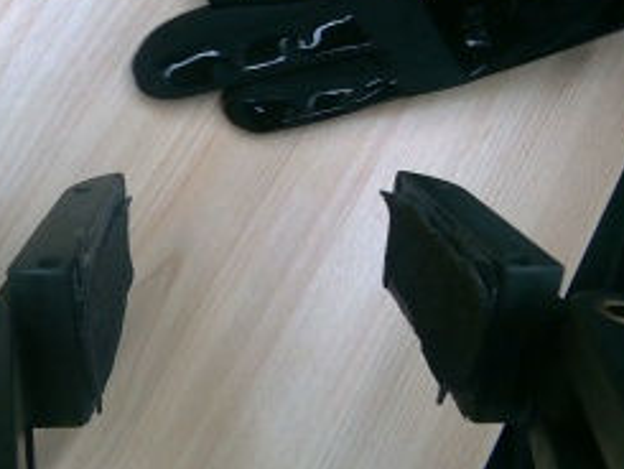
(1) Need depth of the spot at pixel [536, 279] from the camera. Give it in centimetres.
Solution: roughly 8.1 centimetres
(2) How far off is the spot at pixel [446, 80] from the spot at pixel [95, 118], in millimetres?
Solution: roughly 118 millimetres
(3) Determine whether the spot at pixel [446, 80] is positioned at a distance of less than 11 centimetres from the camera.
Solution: nope
